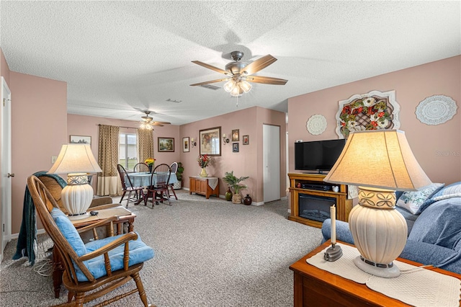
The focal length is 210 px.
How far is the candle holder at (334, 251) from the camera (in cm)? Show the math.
Opposite edges: (323, 253), (342, 253)
Actual size ≈ 10.4 cm
Size in the image = 342 - 323 = 19 px
Depth = focal length · actual size / size in the image = 210 · 10.4 / 19 = 114.9 cm
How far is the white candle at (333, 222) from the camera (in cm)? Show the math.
Opposite edges: (332, 204), (333, 245)
Actual size ≈ 22.9 cm
Size in the image = √((333 - 332)² + (245 - 204)²) = 41 px
Depth = focal length · actual size / size in the image = 210 · 22.9 / 41 = 117.3 cm
